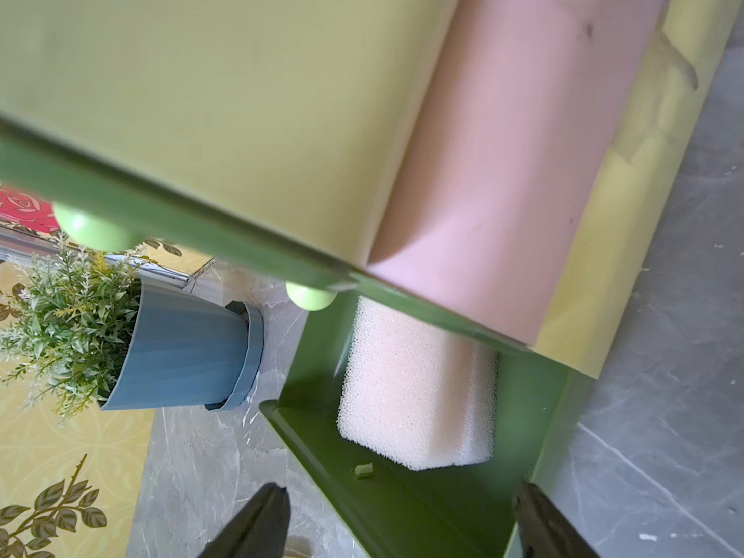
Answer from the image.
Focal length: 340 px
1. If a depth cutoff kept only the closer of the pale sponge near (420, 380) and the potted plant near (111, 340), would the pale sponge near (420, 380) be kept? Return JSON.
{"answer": "yes"}
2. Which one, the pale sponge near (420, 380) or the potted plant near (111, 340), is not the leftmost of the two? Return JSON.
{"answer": "the pale sponge"}
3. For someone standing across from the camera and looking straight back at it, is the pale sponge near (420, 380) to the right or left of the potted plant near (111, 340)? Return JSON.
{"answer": "left"}
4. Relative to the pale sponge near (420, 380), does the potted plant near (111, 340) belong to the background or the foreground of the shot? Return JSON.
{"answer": "the background"}
